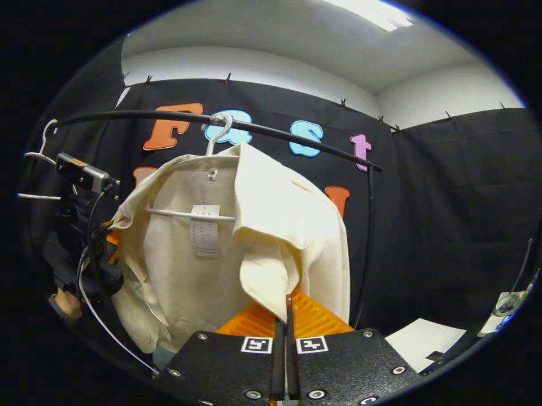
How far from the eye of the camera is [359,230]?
1.000m

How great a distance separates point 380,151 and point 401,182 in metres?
0.327

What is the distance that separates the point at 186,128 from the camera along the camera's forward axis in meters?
0.817

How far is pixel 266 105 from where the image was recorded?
3.135 ft

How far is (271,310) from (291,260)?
62 mm

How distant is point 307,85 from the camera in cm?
160.7

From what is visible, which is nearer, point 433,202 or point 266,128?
point 266,128

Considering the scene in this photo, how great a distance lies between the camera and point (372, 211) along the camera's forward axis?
0.457 m

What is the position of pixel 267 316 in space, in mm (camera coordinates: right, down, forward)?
(-4, 84, 97)

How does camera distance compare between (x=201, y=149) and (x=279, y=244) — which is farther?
(x=201, y=149)

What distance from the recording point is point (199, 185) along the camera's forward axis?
26.6cm

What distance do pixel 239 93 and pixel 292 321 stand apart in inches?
47.81

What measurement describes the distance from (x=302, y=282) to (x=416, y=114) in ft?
7.832

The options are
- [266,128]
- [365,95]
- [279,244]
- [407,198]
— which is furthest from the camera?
[365,95]

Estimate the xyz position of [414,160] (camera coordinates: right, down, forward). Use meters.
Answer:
(1.110, -0.390, 1.047)

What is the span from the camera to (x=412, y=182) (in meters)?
1.047

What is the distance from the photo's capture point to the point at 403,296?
855mm

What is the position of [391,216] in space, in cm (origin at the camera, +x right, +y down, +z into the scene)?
(85.5, 10.3, 108.1)

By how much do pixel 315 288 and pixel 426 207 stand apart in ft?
4.176

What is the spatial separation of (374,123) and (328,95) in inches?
35.59

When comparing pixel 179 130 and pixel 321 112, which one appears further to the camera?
pixel 321 112

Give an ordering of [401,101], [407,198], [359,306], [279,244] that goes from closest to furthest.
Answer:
[279,244]
[359,306]
[407,198]
[401,101]

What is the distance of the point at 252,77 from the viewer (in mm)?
1404
